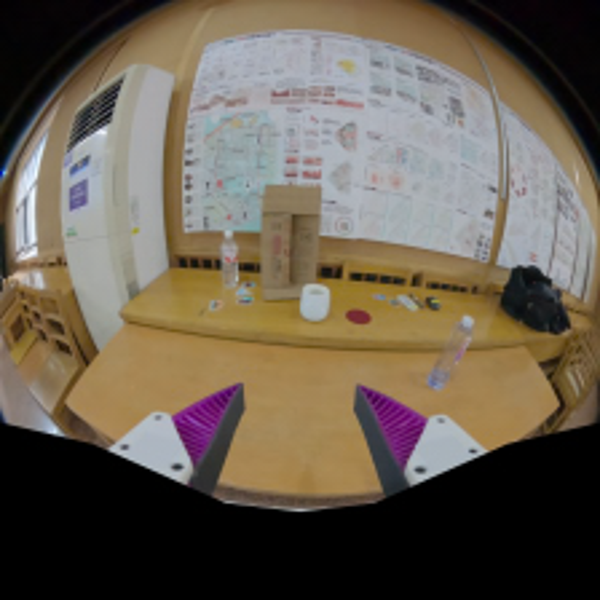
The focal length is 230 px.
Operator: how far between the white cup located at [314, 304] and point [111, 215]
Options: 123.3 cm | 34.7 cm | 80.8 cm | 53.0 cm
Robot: 80.8 cm
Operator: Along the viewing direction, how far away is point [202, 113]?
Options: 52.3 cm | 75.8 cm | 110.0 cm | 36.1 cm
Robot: 75.8 cm
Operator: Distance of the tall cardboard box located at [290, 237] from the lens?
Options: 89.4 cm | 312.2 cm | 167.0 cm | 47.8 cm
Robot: 89.4 cm
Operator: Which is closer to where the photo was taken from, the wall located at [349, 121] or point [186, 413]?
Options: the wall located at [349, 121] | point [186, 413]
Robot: point [186, 413]
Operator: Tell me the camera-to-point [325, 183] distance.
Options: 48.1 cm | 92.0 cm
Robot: 92.0 cm
